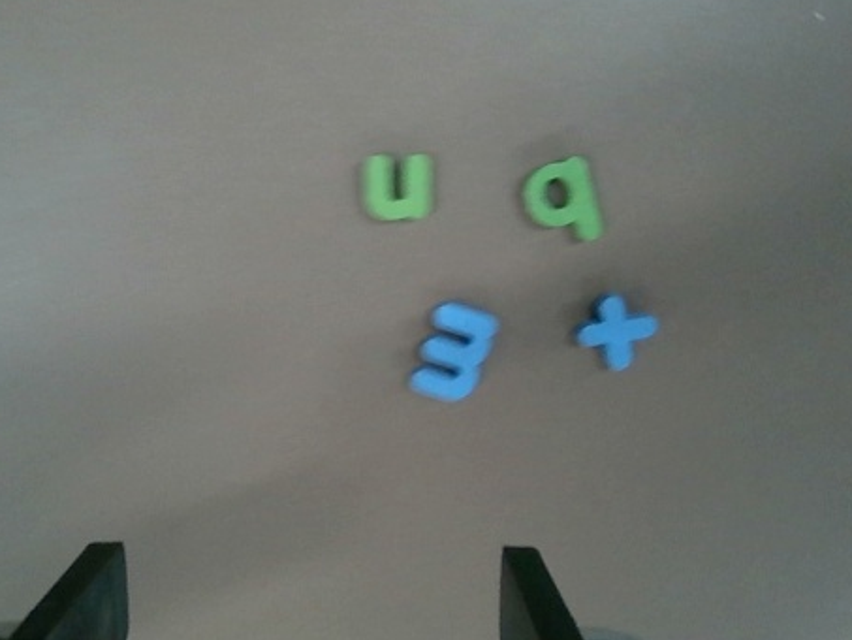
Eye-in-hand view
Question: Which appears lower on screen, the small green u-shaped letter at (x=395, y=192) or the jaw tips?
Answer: the jaw tips

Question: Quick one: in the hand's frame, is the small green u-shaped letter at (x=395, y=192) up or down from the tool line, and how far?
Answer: up 3.9 in

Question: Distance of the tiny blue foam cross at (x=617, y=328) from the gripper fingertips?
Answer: ~6.8 in

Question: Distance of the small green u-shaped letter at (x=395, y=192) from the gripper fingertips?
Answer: ~6.3 in

